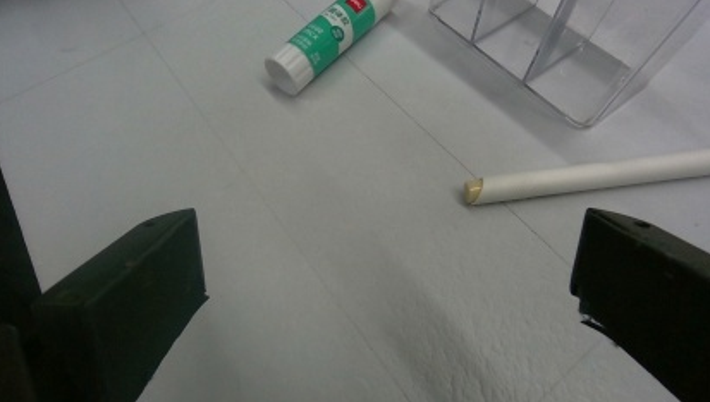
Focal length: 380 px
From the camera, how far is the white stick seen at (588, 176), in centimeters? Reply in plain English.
The depth of the white stick seen at (588, 176) is 17.7 centimeters.
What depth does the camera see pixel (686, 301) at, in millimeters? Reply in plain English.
In camera coordinates, pixel (686, 301) has a depth of 65 millimeters.
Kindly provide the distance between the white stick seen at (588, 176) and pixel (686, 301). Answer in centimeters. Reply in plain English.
Taking depth into account, the white stick seen at (588, 176) and pixel (686, 301) are 12.6 centimeters apart.
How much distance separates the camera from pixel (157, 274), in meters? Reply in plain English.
In this image, the depth of pixel (157, 274) is roughly 0.070 meters.
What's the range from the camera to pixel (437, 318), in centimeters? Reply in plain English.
Pixel (437, 318) appears at a camera distance of 16.0 centimeters.
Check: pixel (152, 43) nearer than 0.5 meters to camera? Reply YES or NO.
YES
